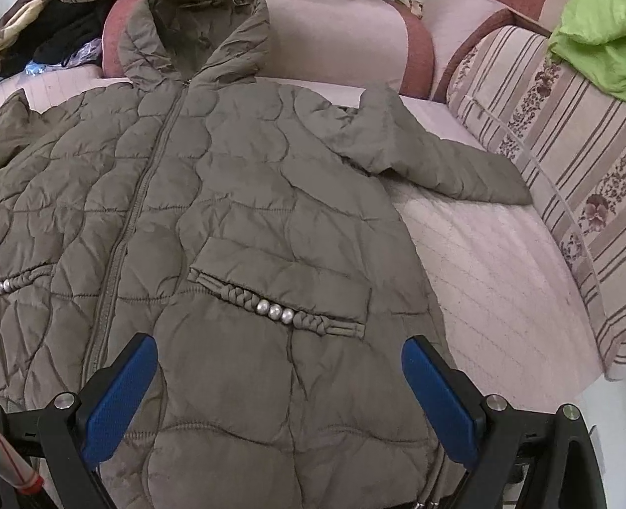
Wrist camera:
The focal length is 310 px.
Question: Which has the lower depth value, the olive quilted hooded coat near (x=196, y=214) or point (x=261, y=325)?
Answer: point (x=261, y=325)

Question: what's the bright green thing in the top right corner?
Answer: a crumpled piece of green cloth or plastic

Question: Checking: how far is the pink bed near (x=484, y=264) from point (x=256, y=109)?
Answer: 38 cm

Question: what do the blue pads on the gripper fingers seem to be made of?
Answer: they look like they're made of foam or soft rubber.

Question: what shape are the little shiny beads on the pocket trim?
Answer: they're round, like small balls.

